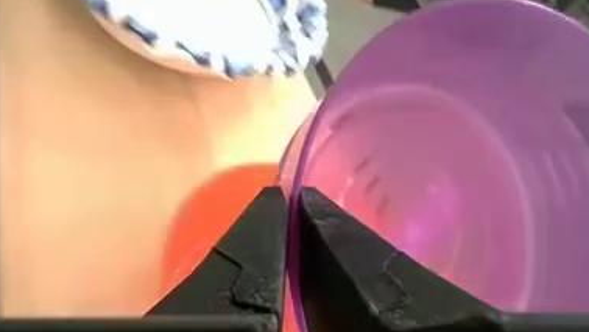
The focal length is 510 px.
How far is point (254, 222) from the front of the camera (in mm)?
87

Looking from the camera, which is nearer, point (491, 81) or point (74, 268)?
point (491, 81)

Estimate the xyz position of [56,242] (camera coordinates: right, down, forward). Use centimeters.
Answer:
(-9.4, 3.0, 19.6)

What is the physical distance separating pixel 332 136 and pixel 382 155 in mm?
19

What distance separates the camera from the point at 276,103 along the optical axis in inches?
12.12

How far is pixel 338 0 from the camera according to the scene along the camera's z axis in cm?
244.7

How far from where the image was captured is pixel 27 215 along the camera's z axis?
0.196 m

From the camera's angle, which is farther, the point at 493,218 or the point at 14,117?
the point at 14,117

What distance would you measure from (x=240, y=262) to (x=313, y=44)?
0.220 meters

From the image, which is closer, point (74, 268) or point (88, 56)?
point (74, 268)

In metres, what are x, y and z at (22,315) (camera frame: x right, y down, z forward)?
(-0.097, 0.053, 0.176)

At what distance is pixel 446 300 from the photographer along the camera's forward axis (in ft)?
0.215

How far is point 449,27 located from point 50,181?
167 millimetres

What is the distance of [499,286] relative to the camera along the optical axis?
0.529 ft

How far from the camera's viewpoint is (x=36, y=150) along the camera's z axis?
0.700 feet

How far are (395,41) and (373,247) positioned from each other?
71 mm

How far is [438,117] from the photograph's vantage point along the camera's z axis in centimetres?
15.6

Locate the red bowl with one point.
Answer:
(198, 229)
